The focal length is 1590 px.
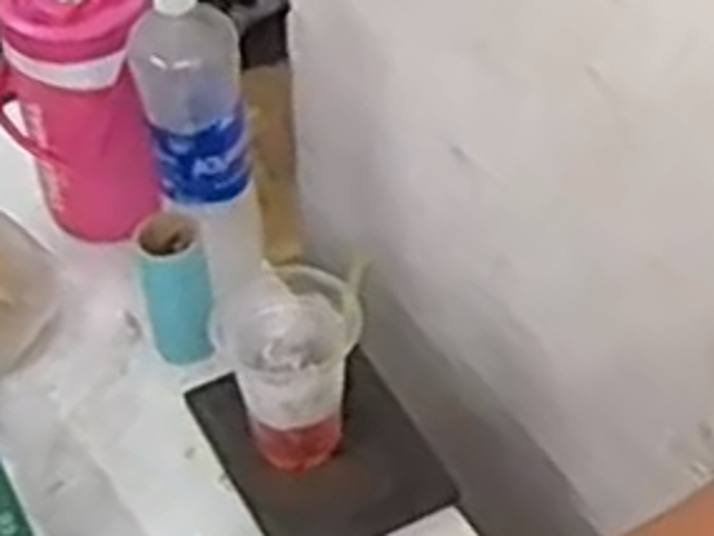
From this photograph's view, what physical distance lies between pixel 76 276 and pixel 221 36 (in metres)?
0.300

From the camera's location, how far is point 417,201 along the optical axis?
4.807ft

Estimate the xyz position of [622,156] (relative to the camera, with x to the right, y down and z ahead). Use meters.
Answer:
(0.190, -0.080, 1.146)

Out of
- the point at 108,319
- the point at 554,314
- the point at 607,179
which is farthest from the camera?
the point at 108,319

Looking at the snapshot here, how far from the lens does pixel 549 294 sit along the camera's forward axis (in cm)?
130.7

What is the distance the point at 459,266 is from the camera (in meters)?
1.434

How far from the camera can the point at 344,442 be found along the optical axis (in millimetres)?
1337

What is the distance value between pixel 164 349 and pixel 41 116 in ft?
0.796

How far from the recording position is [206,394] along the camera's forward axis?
138.2 centimetres

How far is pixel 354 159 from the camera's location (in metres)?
1.551

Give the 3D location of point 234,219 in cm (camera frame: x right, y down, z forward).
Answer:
(-10.7, -4.2, 138.3)

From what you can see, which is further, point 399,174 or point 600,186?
point 399,174

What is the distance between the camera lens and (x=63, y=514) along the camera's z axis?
1345 mm

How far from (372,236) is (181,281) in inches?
10.66

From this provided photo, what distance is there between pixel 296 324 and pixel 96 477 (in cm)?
23.0

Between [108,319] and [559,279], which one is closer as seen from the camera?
[559,279]

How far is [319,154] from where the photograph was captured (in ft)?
5.313

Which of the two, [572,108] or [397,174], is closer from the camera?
[572,108]

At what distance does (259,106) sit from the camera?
8.846ft

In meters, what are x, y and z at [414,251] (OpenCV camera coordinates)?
(0.054, -0.015, 1.493)

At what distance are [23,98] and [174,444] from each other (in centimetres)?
34.6

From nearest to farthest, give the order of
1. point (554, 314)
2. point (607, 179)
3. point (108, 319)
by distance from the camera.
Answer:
1. point (607, 179)
2. point (554, 314)
3. point (108, 319)

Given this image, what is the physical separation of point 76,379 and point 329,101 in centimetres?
36.8
